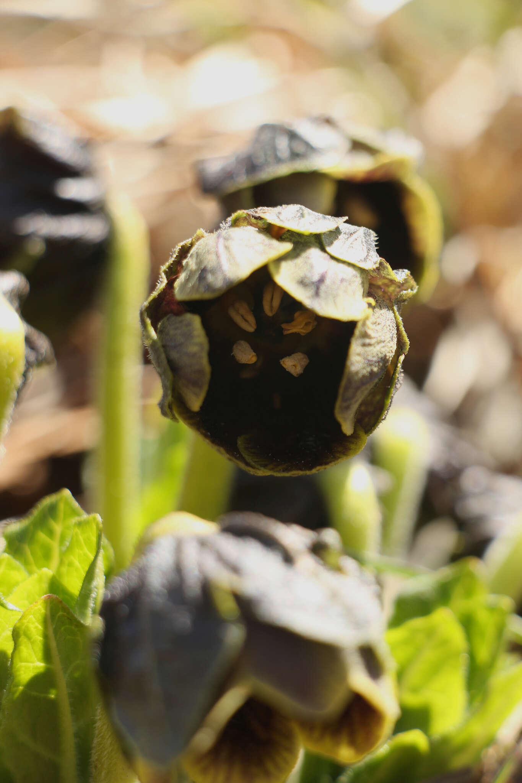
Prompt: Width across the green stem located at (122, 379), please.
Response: approx. 0.4 centimetres

